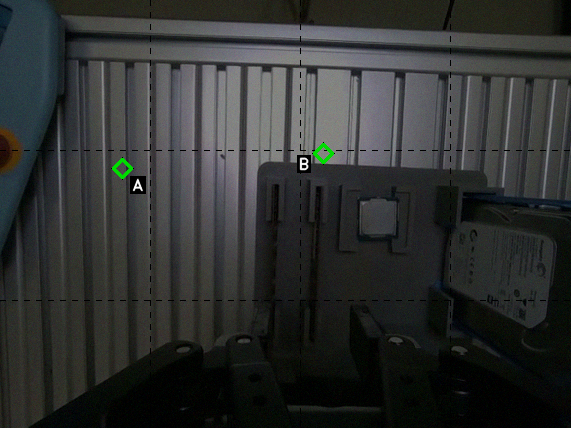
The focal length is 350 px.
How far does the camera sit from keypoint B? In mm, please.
316 millimetres.
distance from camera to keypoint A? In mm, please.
314 millimetres.
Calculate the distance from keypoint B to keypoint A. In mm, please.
180 millimetres.
